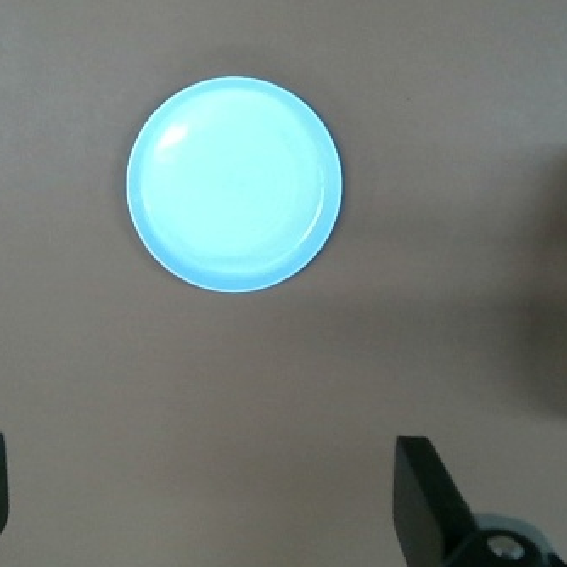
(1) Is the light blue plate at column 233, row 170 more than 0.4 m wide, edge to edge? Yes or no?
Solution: no
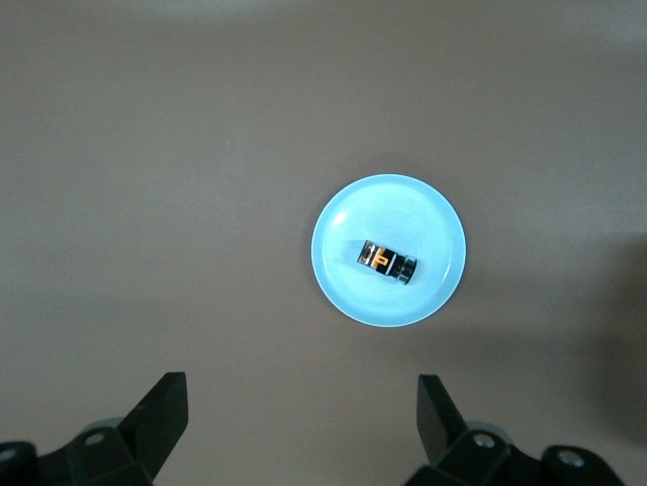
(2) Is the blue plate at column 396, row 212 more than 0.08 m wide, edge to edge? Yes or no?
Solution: yes
